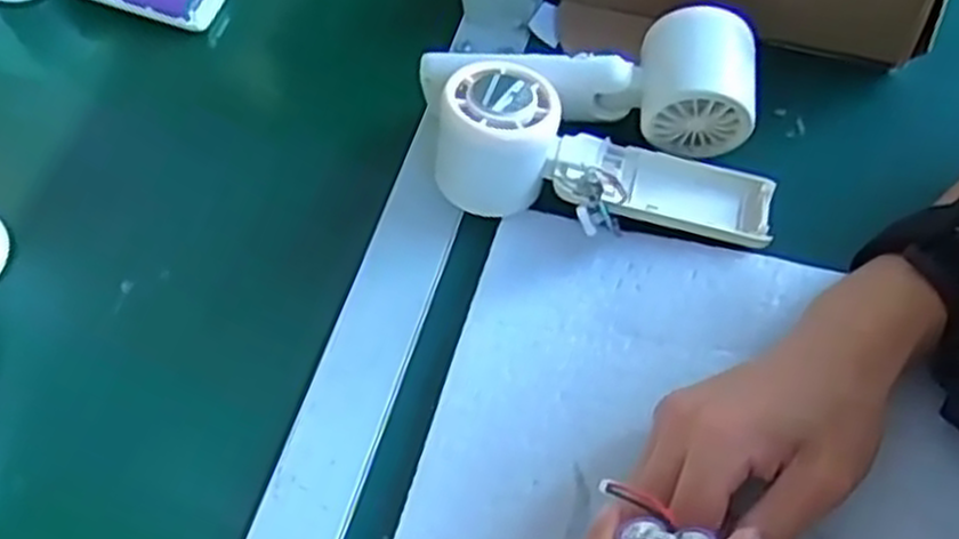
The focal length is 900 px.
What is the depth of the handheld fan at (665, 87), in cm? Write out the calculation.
Edges: (420, 82), (755, 82)
Real span ≈ 17.1 cm
Span in pixels = 755 − 420 = 335 px
Distance = focal length × real span ÷ span in pixels = 900 × 17.1 ÷ 335 = 45.9 cm
